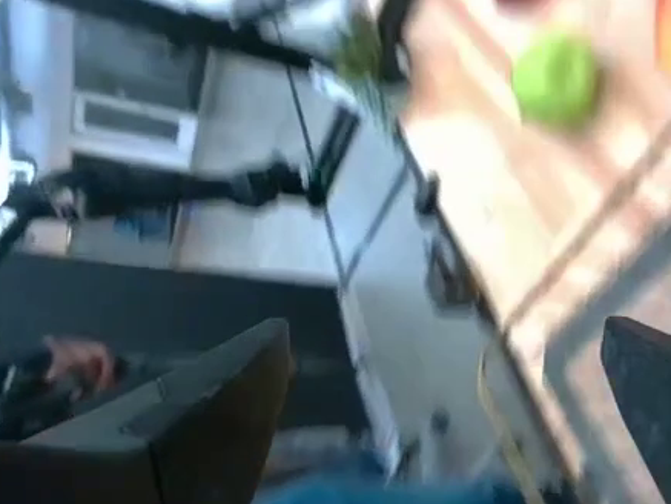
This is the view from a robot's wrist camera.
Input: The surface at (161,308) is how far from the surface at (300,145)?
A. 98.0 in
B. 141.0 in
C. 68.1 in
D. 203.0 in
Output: C
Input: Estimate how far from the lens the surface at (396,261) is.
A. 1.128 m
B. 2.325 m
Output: B
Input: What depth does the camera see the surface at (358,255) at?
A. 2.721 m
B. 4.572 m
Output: A
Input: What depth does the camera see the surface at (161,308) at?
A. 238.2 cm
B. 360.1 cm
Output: A
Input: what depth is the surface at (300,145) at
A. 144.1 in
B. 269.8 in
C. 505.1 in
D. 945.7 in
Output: A
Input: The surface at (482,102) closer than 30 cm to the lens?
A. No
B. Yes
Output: A
